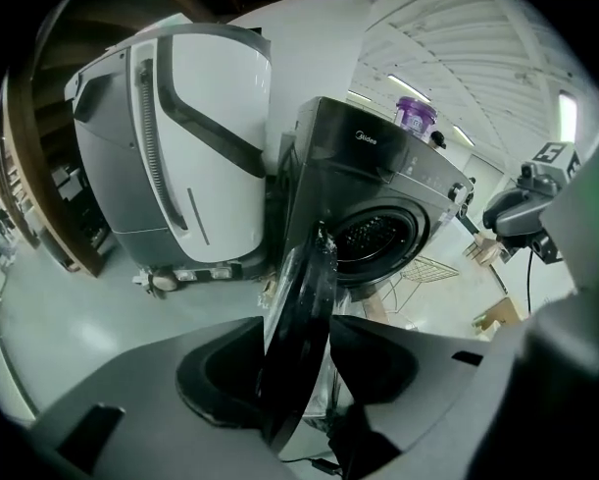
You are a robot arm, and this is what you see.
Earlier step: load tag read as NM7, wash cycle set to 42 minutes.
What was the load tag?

NM7

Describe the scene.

A gripper holds a dark, shiny item in front of a dark front-loading washing machine with a round opening. A large white and grey machine stands to the left, and a purple container sits on top of the washer. The room has a pale floor and bright strip lights on the ceiling.

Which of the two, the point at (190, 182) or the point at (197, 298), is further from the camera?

point at (197, 298)

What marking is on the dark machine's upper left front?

The word "Midea" in light lettering.

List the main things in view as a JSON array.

["washing machine", "white and grey machine", "purple container", "gripper jaws", "dark shiny item", "ceiling lights", "wire rack"]

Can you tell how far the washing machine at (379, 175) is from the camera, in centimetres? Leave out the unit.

29.6

